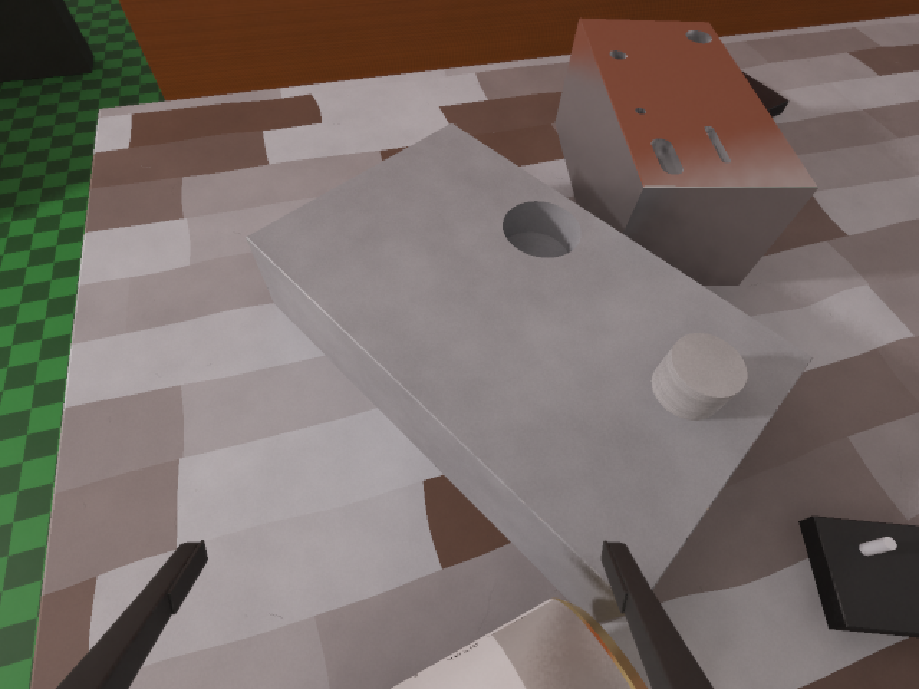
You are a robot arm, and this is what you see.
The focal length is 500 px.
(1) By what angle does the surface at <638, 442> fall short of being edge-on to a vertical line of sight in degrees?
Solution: 90
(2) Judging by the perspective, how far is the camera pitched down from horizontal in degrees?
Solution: 57
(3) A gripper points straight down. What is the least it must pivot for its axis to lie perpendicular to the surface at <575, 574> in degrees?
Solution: 90
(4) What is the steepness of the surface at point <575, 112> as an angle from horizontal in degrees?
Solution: 90
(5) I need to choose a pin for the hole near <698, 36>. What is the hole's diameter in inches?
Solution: 0.6
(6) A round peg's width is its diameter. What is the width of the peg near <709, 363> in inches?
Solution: 1.1
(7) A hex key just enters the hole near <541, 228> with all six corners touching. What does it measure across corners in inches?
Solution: 1.5
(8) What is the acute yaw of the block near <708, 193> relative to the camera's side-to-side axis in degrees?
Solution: 87
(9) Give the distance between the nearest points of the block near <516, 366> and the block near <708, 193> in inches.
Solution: 0.3
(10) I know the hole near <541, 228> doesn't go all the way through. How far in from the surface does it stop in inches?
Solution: 0.8
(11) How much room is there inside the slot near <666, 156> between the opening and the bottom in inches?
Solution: 0.4
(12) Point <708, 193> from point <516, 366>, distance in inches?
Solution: 5.1
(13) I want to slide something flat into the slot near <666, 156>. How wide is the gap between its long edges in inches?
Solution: 0.4
